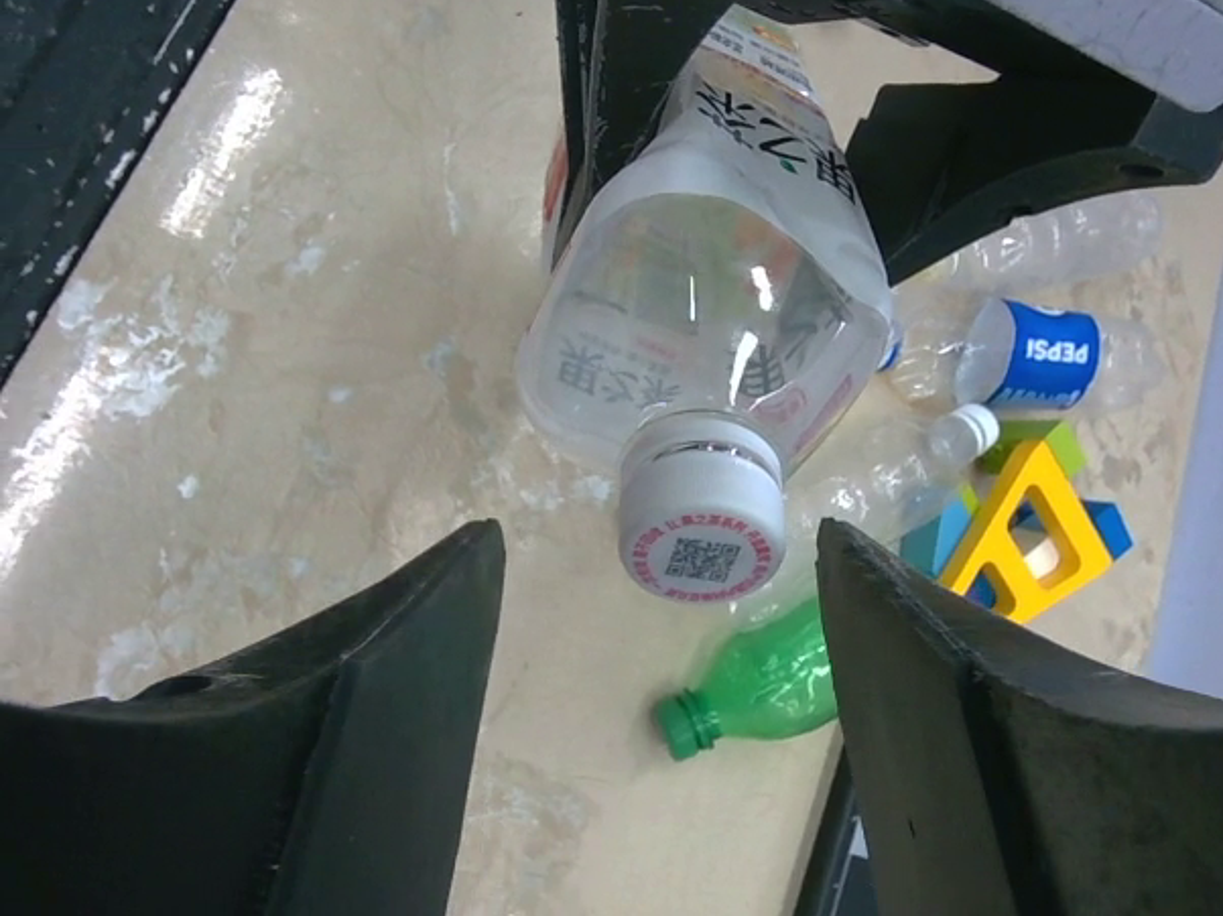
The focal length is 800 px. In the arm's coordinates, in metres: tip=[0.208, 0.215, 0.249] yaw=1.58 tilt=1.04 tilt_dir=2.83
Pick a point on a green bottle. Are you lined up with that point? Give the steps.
Green bottle: pixel (764, 687)
Going straight down, the gripper lands at: (658, 540)
Offset right in the picture ~ 0.157 m
Offset up in the picture ~ -0.080 m
Picture right, in the arm's axes = (cos(yaw), sin(yaw)) = (cos(1.58), sin(1.58)) = (-0.009, 1.000)
Picture up, in the arm's axes = (-sin(yaw), cos(yaw)) = (-1.000, -0.009)
Move = offset right * picture right + offset up * picture up = 0.157 * (-0.009, 1.000) + (-0.080) * (-1.000, -0.009) = (0.079, 0.158) m
Target = tip + move = (0.208, 0.215) + (0.079, 0.158) = (0.287, 0.373) m
Distance to move = sqrt(0.079**2 + 0.158**2) = 0.177 m
Lined up (within 0.02 m)? 0.177 >= 0.02, so no
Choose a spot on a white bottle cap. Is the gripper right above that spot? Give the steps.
White bottle cap: pixel (978, 417)
Going straight down, the gripper lands at: (658, 540)
Offset right in the picture ~ 0.312 m
Offset up in the picture ~ 0.060 m
Picture right, in the arm's axes = (cos(yaw), sin(yaw)) = (cos(1.58), sin(1.58)) = (-0.009, 1.000)
Picture up, in the arm's axes = (-sin(yaw), cos(yaw)) = (-1.000, -0.009)
Move = offset right * picture right + offset up * picture up = 0.312 * (-0.009, 1.000) + 0.060 * (-1.000, -0.009) = (-0.063, 0.311) m
Target = tip + move = (0.208, 0.215) + (-0.063, 0.311) = (0.145, 0.526) m
Distance to move = sqrt((-0.063)**2 + 0.311**2) = 0.317 m
Lined up (within 0.02 m)? 0.317 >= 0.02, so no
